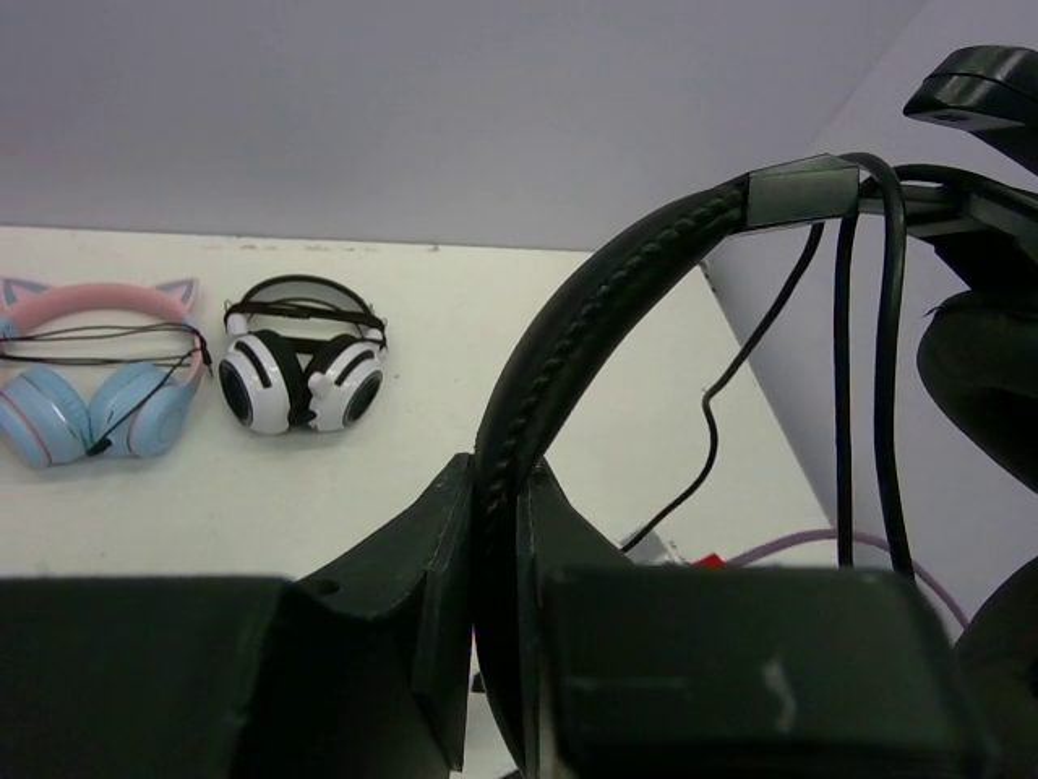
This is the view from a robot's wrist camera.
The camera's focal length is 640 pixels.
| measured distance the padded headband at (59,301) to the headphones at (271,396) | 24.2 cm |
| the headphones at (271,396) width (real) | 14.1 cm |
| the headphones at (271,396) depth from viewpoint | 56.6 cm |
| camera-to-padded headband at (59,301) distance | 60.2 cm |
